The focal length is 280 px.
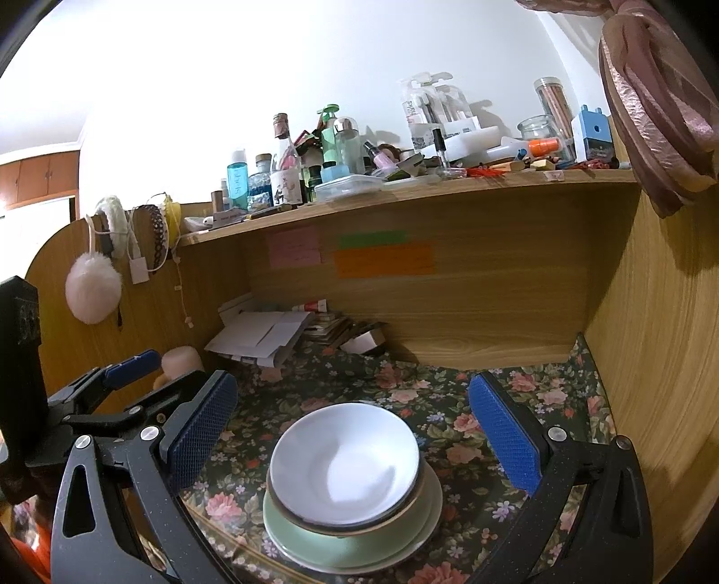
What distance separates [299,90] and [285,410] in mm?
702

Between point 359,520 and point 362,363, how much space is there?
1.137ft

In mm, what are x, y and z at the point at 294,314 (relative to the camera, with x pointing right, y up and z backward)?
(-116, -33, -557)

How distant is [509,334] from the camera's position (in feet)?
1.583

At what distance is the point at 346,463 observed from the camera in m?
0.270

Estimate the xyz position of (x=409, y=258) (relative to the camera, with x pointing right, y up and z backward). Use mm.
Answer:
(112, 77, -526)

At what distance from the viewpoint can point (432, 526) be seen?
7.57 inches

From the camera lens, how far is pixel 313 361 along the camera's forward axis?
1.683 feet

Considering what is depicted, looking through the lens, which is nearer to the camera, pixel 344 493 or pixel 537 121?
pixel 344 493

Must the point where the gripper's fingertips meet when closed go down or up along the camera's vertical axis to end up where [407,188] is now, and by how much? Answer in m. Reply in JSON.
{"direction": "up", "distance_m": 0.157}

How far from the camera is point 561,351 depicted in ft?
1.436

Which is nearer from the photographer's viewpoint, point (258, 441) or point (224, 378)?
point (224, 378)

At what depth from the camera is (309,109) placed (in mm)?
523

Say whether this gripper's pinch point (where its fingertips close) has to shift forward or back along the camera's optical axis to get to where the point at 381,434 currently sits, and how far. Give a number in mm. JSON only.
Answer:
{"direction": "forward", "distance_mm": 148}

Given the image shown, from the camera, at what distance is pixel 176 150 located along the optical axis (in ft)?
2.360

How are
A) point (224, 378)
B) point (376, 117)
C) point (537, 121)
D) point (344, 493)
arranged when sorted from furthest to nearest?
point (376, 117) → point (537, 121) → point (344, 493) → point (224, 378)

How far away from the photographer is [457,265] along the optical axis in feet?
1.619

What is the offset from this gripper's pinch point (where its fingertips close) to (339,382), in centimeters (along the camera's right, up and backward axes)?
(-2.5, -13.4, -41.6)

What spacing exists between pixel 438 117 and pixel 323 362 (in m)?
0.492

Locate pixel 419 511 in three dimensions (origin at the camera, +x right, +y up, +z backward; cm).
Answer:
(6.9, -21.9, -21.6)

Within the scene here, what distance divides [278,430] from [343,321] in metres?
0.270

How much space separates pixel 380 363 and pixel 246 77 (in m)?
0.818

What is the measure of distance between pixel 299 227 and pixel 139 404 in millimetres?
551

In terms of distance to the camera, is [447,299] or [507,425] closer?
[507,425]

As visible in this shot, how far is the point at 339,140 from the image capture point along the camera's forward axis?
1.345 feet

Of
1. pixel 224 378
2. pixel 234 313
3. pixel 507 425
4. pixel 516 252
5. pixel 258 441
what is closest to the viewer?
pixel 507 425

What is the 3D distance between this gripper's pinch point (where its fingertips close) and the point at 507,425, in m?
0.075
